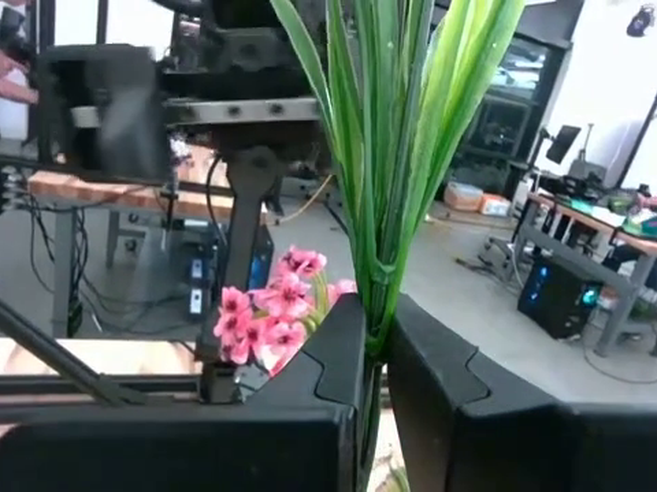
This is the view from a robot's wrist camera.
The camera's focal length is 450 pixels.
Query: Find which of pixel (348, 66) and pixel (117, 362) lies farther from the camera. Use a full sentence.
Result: Between pixel (117, 362) and pixel (348, 66), the one that lies farther from the camera is pixel (117, 362).
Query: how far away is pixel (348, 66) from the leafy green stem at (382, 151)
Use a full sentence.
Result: The direct distance between the leafy green stem at (382, 151) and pixel (348, 66) works out to 0.02 m.
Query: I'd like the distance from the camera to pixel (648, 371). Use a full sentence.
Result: From the look of it, pixel (648, 371) is 2.98 m from the camera.
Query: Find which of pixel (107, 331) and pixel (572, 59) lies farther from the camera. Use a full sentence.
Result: Of pixel (107, 331) and pixel (572, 59), the one farther from the camera is pixel (572, 59).
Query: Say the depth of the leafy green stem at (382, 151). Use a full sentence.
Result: From the look of it, the leafy green stem at (382, 151) is 0.10 m from the camera.
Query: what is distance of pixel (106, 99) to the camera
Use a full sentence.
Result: From where the picture was taken, pixel (106, 99) is about 0.20 m away.
